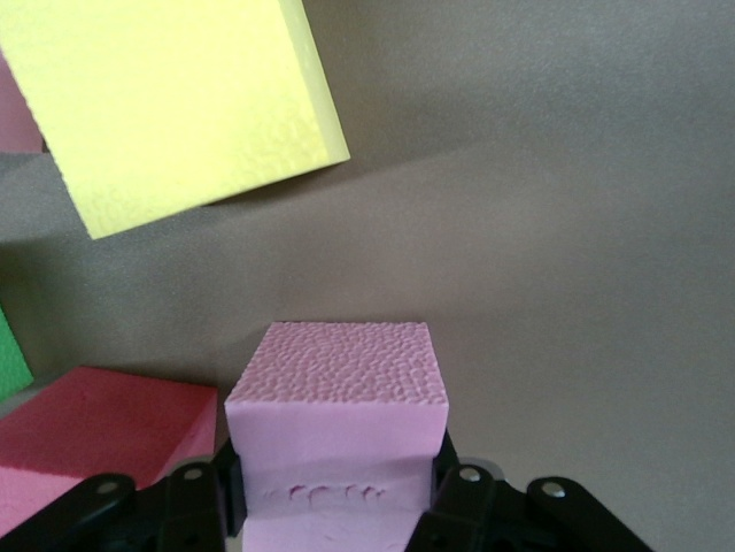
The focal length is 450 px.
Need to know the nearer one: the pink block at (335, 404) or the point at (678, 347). pink block at (335, 404)
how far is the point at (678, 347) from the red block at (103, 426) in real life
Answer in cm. 21.5
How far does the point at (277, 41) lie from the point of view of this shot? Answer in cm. 9.1
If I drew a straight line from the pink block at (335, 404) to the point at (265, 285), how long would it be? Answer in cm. 6.7
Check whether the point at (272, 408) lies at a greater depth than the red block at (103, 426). Nope.
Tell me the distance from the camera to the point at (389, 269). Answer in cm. 16.8
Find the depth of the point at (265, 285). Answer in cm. 17.1
